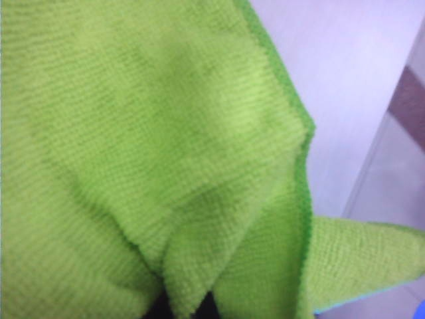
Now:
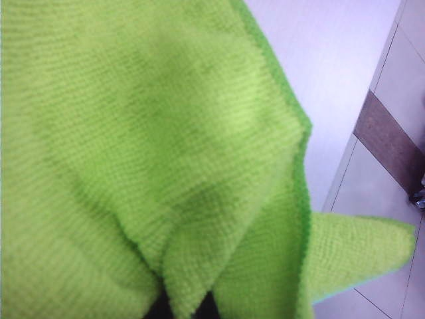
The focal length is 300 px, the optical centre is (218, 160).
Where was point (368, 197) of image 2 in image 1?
[401, 176]
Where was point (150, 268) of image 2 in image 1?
moved
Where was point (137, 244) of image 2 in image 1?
moved
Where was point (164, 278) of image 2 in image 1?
moved
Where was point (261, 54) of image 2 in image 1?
moved
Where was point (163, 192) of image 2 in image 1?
moved
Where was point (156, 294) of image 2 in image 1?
moved
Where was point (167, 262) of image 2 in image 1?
moved
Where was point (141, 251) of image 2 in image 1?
moved
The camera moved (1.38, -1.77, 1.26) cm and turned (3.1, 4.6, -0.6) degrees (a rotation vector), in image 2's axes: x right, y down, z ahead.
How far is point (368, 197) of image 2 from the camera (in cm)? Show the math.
Same point in image 1: (401, 176)
Lens distortion: small
Without the rotation = (401, 176) rotated by (-3.1, -4.6, 0.6) degrees = (370, 193)
Disparity in y = 193 - 197 = -4 px, too small to triangulate
Estimated depth ≈ 151.5 cm
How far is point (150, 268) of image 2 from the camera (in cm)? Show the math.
Same point in image 1: it moved, so can't triangulate
Estimated depth ≈ 8.6 cm
